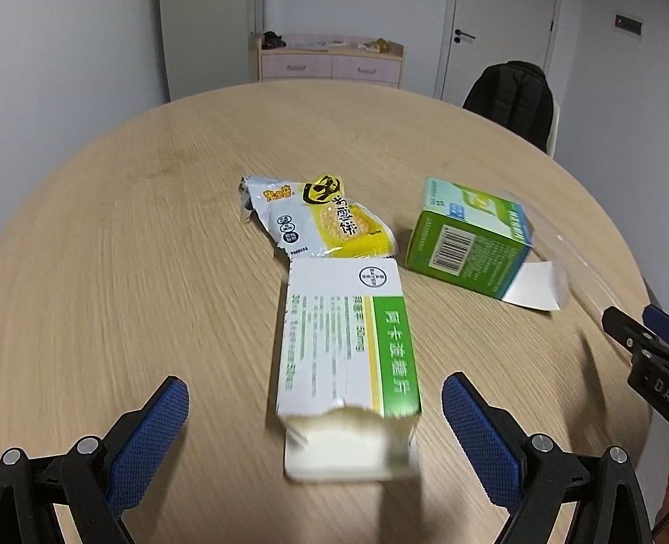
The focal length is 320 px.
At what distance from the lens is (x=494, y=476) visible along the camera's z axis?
0.067 meters

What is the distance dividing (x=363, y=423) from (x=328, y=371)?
27 mm

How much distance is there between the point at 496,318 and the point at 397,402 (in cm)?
10.3

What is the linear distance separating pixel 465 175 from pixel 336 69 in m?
1.567

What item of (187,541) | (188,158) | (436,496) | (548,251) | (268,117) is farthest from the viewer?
(268,117)

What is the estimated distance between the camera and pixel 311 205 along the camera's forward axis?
22.4cm

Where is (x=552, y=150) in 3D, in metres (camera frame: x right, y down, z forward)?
(0.917, -0.518, 1.021)

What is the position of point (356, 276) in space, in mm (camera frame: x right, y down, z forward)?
(12, 3, 170)

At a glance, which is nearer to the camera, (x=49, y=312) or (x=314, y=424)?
(x=314, y=424)

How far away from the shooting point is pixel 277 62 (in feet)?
4.742

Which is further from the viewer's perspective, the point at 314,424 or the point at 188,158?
the point at 188,158

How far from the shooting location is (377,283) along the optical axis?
0.168 meters

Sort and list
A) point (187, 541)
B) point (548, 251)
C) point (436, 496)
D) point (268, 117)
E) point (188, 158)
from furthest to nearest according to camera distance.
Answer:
point (268, 117) > point (188, 158) > point (548, 251) > point (436, 496) > point (187, 541)

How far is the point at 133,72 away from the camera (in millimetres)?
892

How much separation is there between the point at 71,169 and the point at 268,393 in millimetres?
443

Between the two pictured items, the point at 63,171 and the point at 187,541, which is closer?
the point at 187,541

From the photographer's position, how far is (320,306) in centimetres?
15.4

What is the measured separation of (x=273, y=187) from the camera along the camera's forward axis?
9.52 inches

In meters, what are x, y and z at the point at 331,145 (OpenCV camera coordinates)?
(-0.002, -0.147, 0.345)

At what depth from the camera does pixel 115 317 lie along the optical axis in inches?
6.40

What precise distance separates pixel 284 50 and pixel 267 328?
1776 millimetres

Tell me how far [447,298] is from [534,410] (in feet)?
0.294

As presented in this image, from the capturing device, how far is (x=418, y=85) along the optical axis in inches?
79.23
